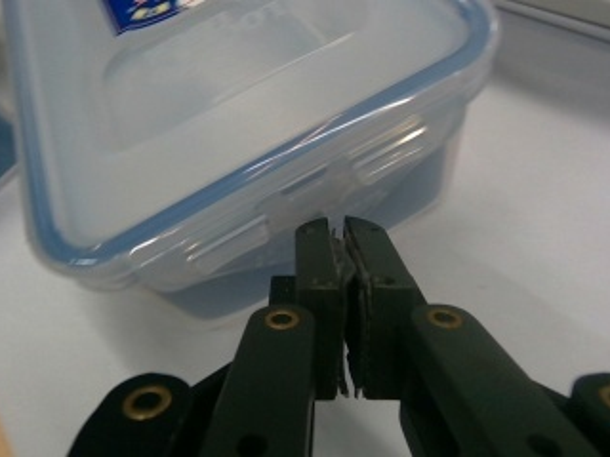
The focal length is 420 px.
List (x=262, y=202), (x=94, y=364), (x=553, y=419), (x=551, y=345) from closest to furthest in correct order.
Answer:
(x=553, y=419) → (x=262, y=202) → (x=551, y=345) → (x=94, y=364)

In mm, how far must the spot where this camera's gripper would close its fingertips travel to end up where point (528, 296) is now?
69

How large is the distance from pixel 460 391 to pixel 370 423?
0.08 meters

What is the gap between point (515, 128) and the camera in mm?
165

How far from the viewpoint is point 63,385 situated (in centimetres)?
14.9

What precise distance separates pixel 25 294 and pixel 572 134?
229mm

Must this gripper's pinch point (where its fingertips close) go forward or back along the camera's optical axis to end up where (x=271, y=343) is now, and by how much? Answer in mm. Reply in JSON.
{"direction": "back", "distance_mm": 50}

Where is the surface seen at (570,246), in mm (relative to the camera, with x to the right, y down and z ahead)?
(89, 6, 138)

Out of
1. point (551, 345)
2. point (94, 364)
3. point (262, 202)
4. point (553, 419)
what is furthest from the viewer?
point (94, 364)

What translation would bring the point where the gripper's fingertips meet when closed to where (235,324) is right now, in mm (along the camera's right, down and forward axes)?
(-32, 28, 35)

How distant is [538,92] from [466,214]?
66 mm

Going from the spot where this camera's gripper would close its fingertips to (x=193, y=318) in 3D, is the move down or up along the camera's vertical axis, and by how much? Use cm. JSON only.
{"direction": "down", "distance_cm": 2.7}

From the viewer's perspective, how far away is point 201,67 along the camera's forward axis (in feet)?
0.60

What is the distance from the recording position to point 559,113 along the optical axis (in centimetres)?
16.4

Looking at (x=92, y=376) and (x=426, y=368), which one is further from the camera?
(x=92, y=376)

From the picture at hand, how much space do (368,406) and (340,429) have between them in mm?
11

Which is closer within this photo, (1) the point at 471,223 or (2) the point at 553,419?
(2) the point at 553,419

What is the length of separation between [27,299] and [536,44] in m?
0.24

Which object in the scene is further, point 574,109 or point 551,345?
point 574,109

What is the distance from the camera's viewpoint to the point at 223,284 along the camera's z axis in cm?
15.6

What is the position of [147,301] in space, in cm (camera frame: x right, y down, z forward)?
(-6.1, 2.8, 15.9)

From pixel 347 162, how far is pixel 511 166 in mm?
94

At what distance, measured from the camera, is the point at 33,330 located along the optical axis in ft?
0.53

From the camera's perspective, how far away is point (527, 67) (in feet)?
0.58

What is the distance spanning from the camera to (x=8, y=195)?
0.20 m

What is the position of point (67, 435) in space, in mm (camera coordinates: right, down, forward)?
(-82, 71, 140)

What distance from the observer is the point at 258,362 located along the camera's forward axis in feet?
0.19
